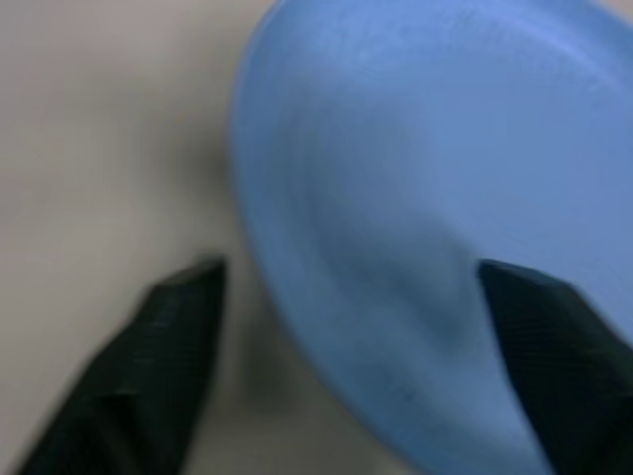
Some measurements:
Determine whether the spot at pixel <150, 352> is positioned at a distance of less than 6 in from the camera.
Yes
Determine whether the spot at pixel <296, 19> is positioned at a distance of less than 10 in from the camera.
Yes
Determine whether the spot at pixel <439, 112> is positioned at a distance of less than 4 in from the camera.
No
Determine whether the spot at pixel <238, 359> is positioned at a distance of less than 4.6 in from the camera.
Yes
Determine whether the spot at pixel <172, 218> is positioned at a distance of less than 9.4 in from the camera.
Yes
Determine whether the spot at pixel <577, 24> is positioned at a distance of less than 10 in from the camera.
Yes
Let me know the depth of the spot at pixel <177, 241>. I need it in inches. No need to be exact. Tell me briefly.
The depth is 4 in.
In three-dimensional space, how far apart are the spot at pixel <150, 352> and the spot at pixel <439, 112> (inches)? No need to be exact. Tell me briefly.
Just about 5 in.
